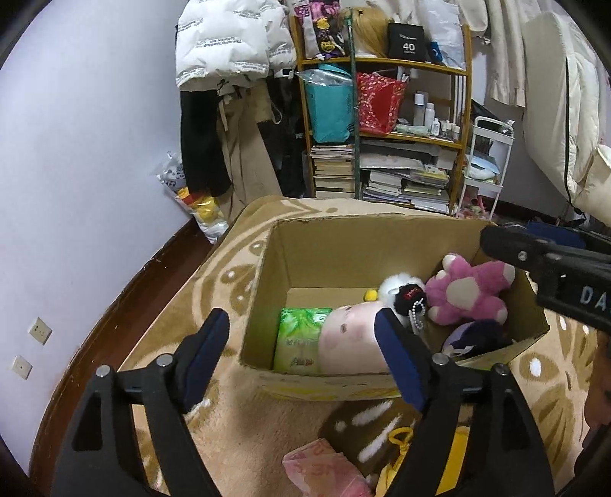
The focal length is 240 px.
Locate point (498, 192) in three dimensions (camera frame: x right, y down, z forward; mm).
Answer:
(865, -250, 742)

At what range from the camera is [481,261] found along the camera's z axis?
0.218 meters

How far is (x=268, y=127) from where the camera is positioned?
3.046 feet

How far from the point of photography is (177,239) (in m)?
1.086

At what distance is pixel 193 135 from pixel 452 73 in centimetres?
104.4

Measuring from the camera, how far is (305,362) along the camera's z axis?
0.635ft

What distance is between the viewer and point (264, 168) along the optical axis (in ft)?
3.167

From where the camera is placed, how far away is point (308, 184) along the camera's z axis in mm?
1092

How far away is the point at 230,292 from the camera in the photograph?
327mm

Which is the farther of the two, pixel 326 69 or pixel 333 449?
pixel 326 69

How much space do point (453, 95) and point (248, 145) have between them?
0.993 m

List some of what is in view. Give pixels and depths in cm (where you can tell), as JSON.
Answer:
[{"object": "pink packet", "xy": [325, 470]}, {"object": "open cardboard box", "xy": [267, 264], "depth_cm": 19.8}, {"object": "black cap", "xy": [401, 291], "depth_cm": 23.4}, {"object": "pink swirl plush", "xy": [351, 340], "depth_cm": 17.1}, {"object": "green packet", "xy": [302, 340], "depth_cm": 20.8}]

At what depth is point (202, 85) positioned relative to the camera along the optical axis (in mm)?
536

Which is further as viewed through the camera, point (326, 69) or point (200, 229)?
point (200, 229)

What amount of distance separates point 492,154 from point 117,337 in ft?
6.563

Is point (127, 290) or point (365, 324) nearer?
point (365, 324)

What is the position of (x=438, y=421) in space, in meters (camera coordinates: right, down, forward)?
(0.038, 0.048, 0.044)

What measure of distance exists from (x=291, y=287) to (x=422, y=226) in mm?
169
